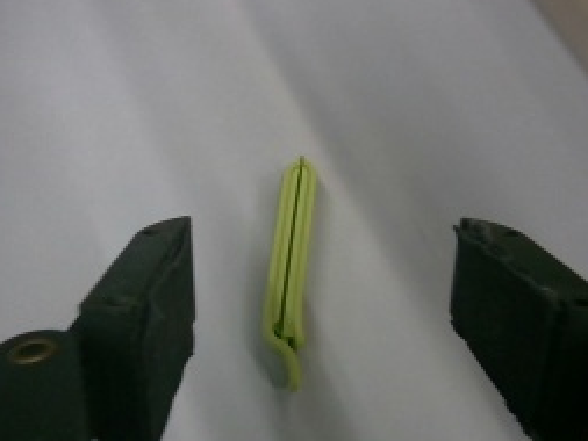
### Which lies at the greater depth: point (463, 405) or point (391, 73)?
point (391, 73)

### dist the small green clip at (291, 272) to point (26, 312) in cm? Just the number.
7.8

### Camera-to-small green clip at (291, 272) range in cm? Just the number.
14.2

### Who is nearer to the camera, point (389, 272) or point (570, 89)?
point (389, 272)

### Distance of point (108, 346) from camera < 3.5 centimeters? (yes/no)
No

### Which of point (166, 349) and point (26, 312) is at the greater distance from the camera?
point (26, 312)

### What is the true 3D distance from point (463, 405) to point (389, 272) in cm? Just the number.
4.4

